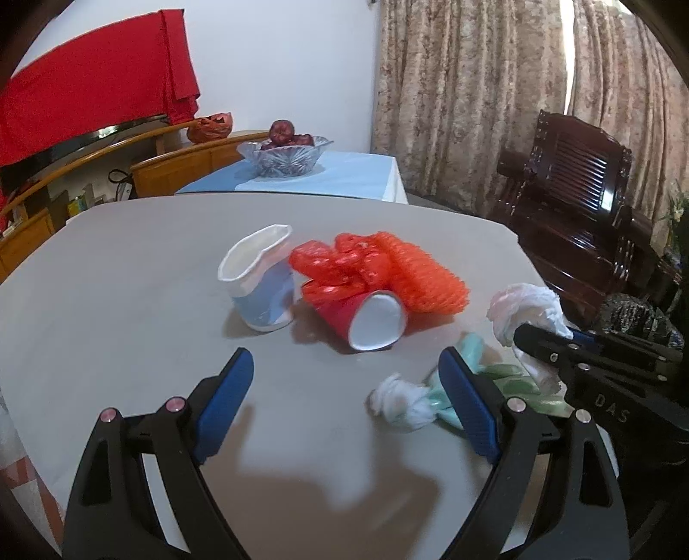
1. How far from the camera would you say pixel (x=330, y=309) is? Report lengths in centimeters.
The depth is 20.0 cm.
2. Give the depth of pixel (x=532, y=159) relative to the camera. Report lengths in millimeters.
1229 mm from the camera.
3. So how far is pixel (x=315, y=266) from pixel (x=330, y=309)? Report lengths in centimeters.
Estimated: 3.4 cm.
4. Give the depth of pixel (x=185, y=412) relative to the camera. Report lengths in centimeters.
Depth: 6.5 cm.
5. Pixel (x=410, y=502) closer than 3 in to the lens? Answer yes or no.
no
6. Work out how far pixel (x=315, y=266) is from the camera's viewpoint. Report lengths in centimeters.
Around 19.9 cm.
